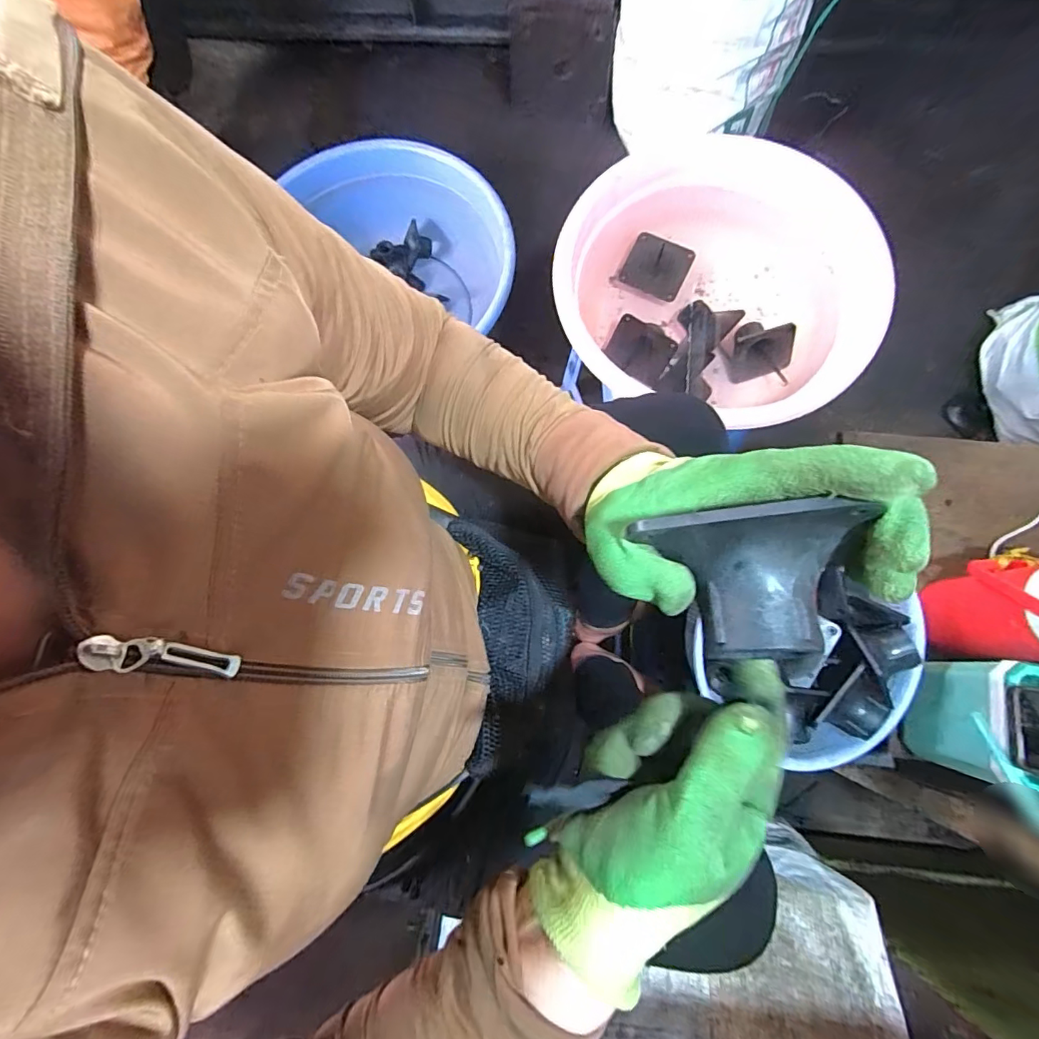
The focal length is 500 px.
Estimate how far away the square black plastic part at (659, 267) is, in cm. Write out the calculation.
Endpoints: (626, 255), (685, 279)
True span ≈ 9.5 cm
Span in the image = sqrt((685 - 626)^2 + (279 - 255)^2) = 64 px
Depth = focal length * true span / span in the image = 500 * 9.5 / 64 = 74.2 cm
